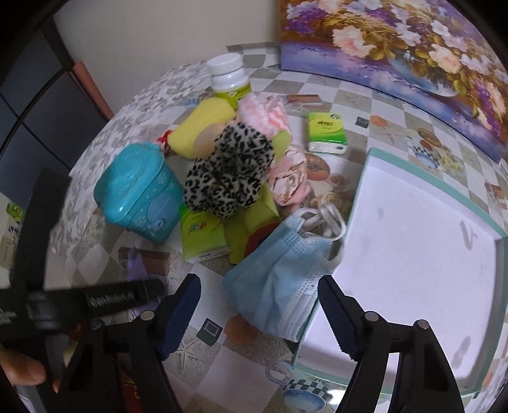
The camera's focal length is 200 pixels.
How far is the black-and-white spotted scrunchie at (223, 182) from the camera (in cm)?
17.4
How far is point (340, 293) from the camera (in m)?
0.09
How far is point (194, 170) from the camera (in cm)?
14.8
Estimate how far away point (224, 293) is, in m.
0.18
